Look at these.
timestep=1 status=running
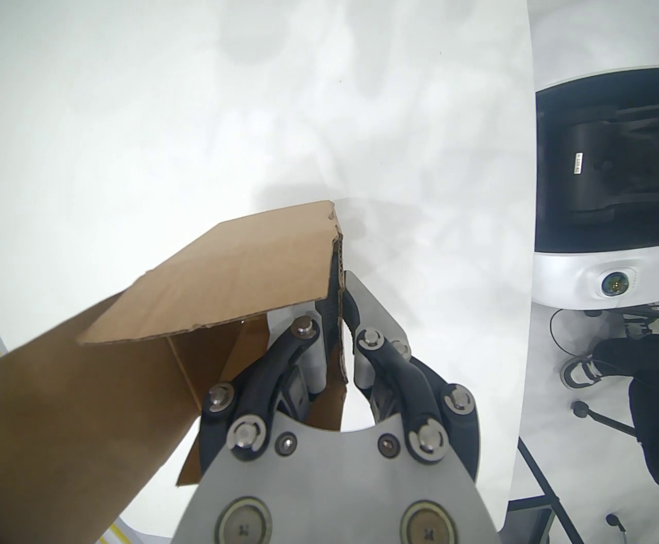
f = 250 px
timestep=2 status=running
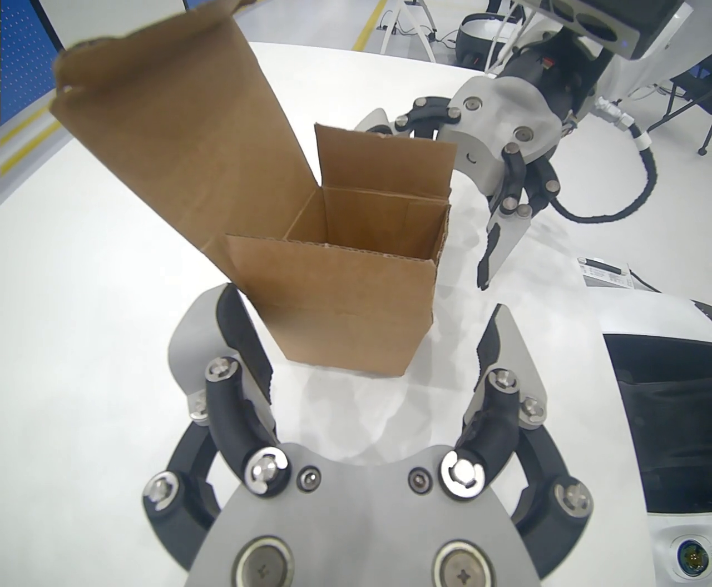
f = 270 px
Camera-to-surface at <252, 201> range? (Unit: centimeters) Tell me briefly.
About 11.2 centimetres.
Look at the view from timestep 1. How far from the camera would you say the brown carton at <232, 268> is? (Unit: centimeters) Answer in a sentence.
The camera is 9.2 centimetres from the brown carton at <232, 268>.
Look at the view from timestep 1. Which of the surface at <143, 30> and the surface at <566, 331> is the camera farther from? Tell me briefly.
Farther: the surface at <566, 331>
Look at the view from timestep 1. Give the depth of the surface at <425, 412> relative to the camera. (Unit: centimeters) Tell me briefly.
Close to 6.4 centimetres.
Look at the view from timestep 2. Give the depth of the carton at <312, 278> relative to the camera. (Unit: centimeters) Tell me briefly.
Close to 9.5 centimetres.
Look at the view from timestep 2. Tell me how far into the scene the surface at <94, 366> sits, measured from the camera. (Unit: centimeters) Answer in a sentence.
I'd say 16.8 centimetres.
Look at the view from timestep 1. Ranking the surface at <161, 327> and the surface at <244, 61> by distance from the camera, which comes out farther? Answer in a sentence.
That would be the surface at <244, 61>.
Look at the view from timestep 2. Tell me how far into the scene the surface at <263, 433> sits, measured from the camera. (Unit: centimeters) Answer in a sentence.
I'd estimate 7.2 centimetres.
